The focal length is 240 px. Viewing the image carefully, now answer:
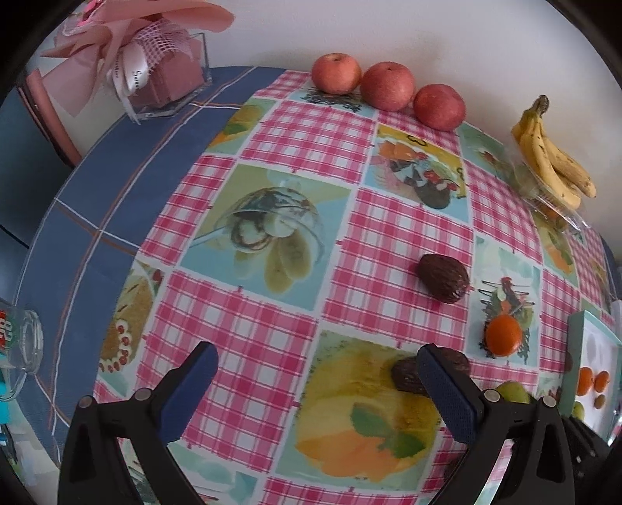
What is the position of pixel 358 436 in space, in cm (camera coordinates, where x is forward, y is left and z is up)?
(13.9, -3.1, -11.6)

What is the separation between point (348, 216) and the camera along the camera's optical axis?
0.650 feet

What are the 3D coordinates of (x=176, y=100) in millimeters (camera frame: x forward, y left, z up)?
(247, 212, 266)

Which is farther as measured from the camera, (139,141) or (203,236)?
(139,141)

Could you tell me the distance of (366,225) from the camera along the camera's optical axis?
0.20m

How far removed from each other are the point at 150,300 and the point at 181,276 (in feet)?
0.12

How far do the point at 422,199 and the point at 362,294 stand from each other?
0.385 feet

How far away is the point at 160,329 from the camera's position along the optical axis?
0.510ft

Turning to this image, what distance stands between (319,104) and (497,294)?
1.000ft

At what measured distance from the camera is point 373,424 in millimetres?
143

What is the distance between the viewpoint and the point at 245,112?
244mm

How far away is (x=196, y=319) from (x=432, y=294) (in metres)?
0.18

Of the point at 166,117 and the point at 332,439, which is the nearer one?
the point at 332,439

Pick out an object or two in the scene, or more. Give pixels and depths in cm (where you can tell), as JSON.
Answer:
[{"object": "glass", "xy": [23, 350]}, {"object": "pink gift box", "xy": [163, 78]}, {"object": "dark brown fruit", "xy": [404, 375], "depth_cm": 13.9}]

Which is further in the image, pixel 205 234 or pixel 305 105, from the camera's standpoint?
pixel 305 105

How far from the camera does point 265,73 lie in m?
0.30

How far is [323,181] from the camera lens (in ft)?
0.69

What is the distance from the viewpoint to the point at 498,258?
194 mm
